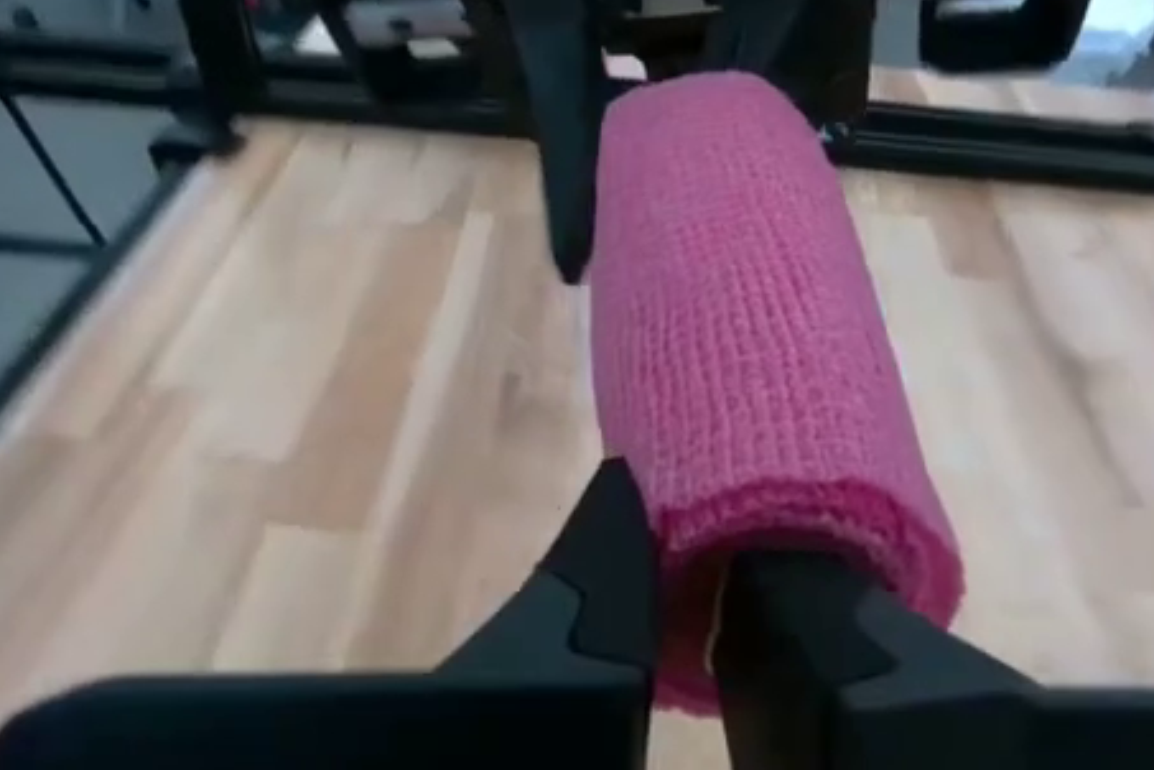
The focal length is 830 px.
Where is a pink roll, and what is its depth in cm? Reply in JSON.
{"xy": [750, 399], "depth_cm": 9.1}
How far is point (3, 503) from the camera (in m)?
0.343
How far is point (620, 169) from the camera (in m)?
0.131
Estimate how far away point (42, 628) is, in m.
0.305
